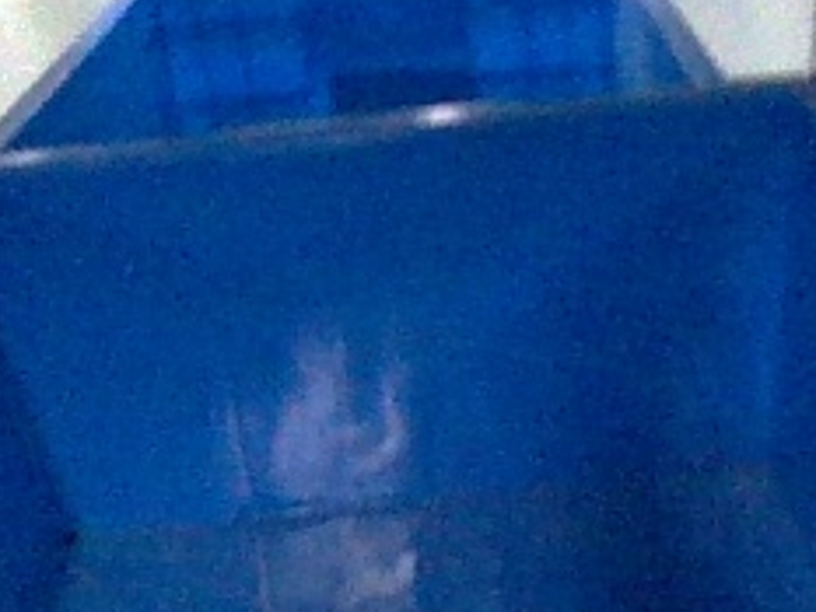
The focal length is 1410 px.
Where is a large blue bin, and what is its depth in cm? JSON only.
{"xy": [558, 22], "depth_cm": 93.1}
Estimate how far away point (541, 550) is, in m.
0.577
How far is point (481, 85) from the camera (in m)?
0.955
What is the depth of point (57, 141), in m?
0.705
